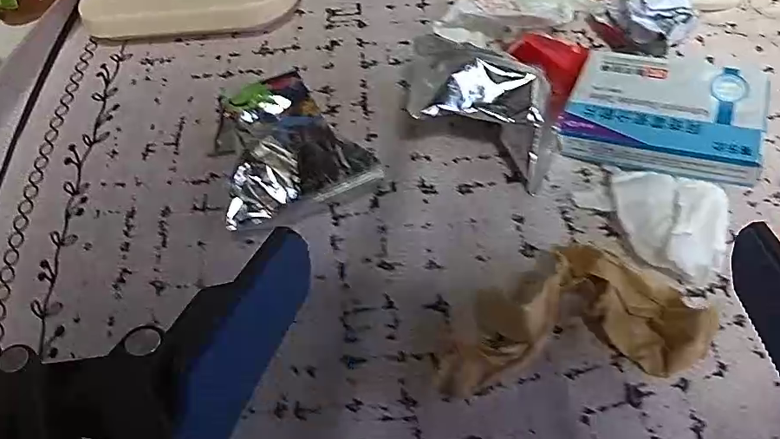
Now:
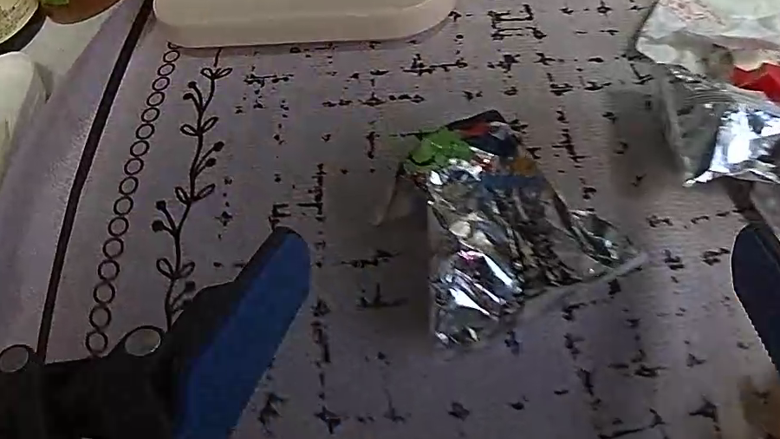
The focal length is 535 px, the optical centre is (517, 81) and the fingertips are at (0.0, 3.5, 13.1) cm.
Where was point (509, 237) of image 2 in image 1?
[293, 159]
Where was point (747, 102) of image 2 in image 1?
[492, 60]
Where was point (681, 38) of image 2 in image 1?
[470, 21]
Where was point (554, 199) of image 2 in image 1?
[328, 132]
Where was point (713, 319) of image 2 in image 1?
[457, 235]
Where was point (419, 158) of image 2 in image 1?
[237, 101]
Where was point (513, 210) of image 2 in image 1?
[298, 140]
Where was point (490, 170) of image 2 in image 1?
[287, 112]
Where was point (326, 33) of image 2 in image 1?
[198, 25]
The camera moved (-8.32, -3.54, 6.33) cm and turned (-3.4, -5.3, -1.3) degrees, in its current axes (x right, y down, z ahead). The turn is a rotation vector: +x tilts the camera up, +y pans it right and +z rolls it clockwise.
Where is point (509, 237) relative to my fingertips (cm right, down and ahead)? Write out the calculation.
Same point in image 1: (293, 159)
Lens distortion: too large to triangulate
Depth ≈ 17.9 cm
Right of the camera ≈ -0.3 cm
Down from the camera ≈ 5.4 cm
From the fingertips = (right, down, depth) − fingertips = (-0.3, 5.4, 17.9) − (0.0, 3.5, 13.1) = (-0.3, 1.9, 4.8) cm
Between the fingers? no
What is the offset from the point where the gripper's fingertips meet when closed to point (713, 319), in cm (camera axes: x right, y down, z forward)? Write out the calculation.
Same point in image 1: (457, 235)
Lens distortion: too large to triangulate
Depth ≈ 18.2 cm
Right of the camera ≈ 7.6 cm
Down from the camera ≈ 9.2 cm
From the fingertips = (right, down, depth) − fingertips = (7.6, 9.2, 18.2) − (0.0, 3.5, 13.1) = (7.6, 5.7, 5.1) cm
Between the fingers? no
